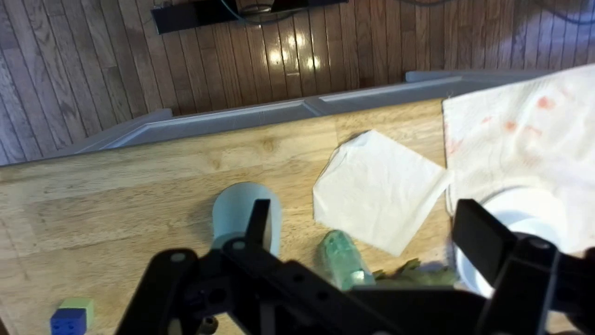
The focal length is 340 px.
Input: Can you tell how far pixel (75, 272) is from the camera?
Output: 43.5 cm
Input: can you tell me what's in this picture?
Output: a black gripper is over a light wooden tabletop with a white napkin-like square, a stained white cloth, a pale blue-grey rounded object, a green item and small coloured blocks, with a dark wood floor beyond.
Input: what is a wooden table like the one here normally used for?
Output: it's normally used for putting things on while you work or eat.
Input: Estimate the camera's range to the white sheet @ (379, 191).
Output: 45.4 cm
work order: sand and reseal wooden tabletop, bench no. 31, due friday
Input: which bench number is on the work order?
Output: bench no. 31
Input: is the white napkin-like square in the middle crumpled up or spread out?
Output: it's spread out flat on the table.
Input: Is pixel (101, 224) less than 20 cm out from the lens? Yes or no?
Output: No
